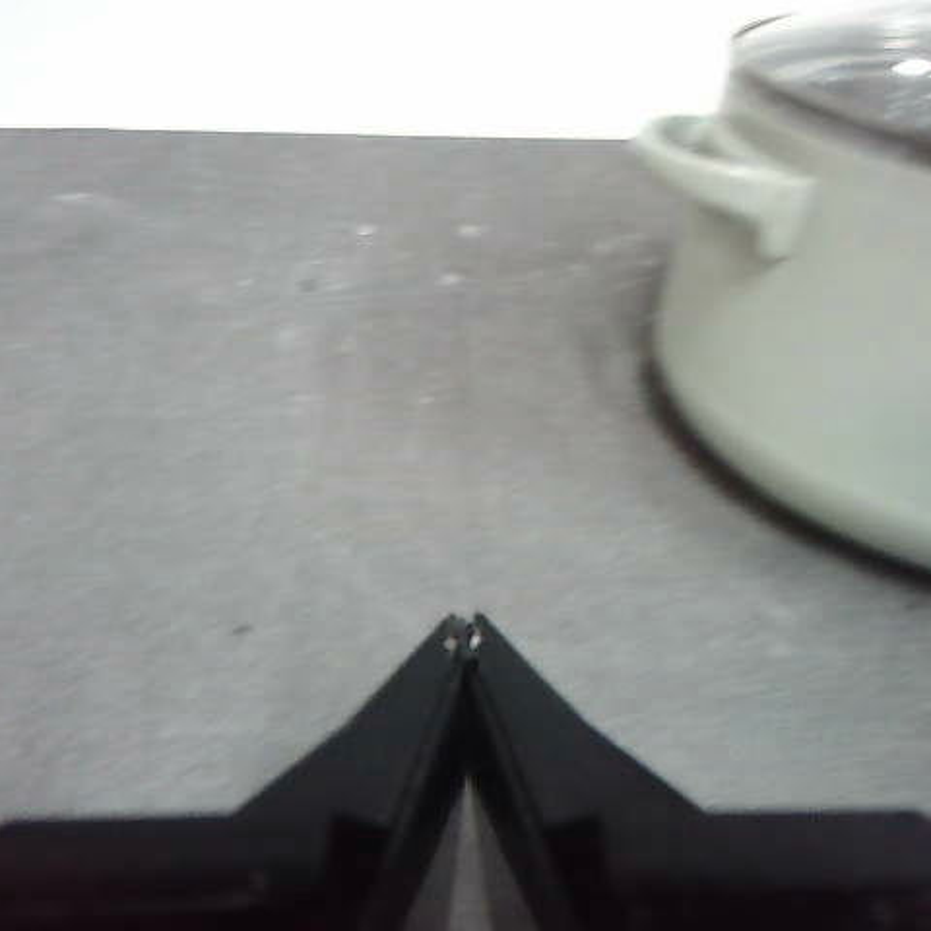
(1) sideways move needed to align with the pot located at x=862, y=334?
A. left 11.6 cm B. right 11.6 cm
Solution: B
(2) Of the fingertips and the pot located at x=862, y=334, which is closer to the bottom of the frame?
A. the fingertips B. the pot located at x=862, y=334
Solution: A
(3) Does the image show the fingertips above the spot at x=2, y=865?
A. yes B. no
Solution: A
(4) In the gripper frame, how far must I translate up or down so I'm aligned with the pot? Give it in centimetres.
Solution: Up 1.8 cm
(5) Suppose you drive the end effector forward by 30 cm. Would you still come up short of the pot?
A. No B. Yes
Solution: A
